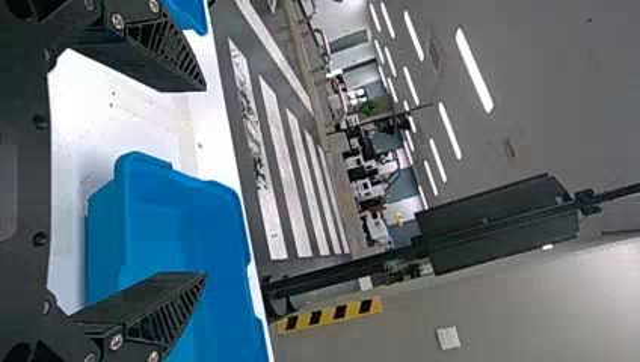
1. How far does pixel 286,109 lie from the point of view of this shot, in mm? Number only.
4819
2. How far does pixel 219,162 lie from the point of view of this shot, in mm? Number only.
677
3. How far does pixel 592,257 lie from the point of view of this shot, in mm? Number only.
2064
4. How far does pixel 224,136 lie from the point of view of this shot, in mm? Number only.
735
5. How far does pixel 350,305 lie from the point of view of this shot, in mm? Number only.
2364
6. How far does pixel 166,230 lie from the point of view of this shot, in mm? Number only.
458
